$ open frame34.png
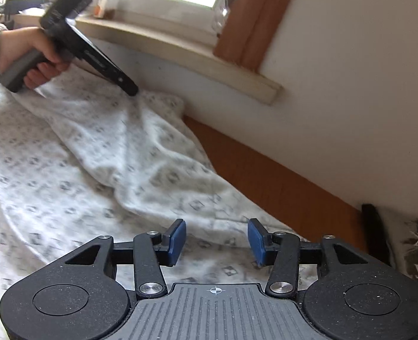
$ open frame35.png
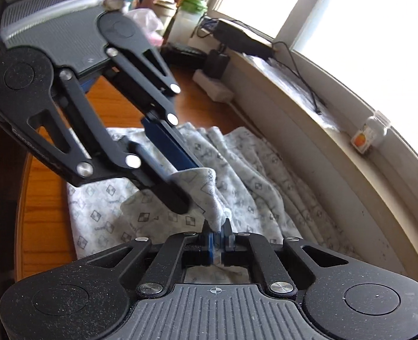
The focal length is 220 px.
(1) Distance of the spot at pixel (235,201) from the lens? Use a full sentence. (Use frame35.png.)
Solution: The spot at pixel (235,201) has a depth from the camera of 11.1 in.
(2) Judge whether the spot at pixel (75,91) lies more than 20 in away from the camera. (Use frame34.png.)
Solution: no
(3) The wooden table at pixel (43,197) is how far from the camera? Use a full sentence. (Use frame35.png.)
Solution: The z-distance from the camera to the wooden table at pixel (43,197) is 7.0 in.
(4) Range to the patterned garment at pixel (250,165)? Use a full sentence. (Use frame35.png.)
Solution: The patterned garment at pixel (250,165) has a depth from the camera of 13.3 in.
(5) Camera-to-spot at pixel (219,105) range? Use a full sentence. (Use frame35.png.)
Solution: In camera coordinates, the spot at pixel (219,105) has a depth of 19.3 in.
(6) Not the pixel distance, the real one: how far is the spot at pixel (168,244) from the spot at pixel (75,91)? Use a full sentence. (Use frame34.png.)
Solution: The spot at pixel (75,91) lies at a distance from the spot at pixel (168,244) of about 13.1 in.
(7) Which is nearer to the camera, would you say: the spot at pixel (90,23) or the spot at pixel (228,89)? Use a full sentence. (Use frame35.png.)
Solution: When the spot at pixel (90,23) and the spot at pixel (228,89) are compared by distance to the camera, the closer is the spot at pixel (90,23).
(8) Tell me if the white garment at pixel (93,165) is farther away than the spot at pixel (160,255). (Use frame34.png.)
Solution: yes
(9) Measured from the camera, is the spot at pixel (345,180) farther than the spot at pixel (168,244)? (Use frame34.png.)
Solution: yes
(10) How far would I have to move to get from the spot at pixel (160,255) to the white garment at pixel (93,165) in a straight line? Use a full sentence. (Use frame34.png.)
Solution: A string stretched from the spot at pixel (160,255) to the white garment at pixel (93,165) would measure 5.8 in.
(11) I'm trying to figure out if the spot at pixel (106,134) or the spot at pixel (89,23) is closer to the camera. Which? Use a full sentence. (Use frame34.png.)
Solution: Between the spot at pixel (106,134) and the spot at pixel (89,23), the one closer to the camera is the spot at pixel (106,134).
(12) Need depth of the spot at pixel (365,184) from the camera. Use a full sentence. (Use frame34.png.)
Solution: The distance between the lens and the spot at pixel (365,184) is 12.5 in.
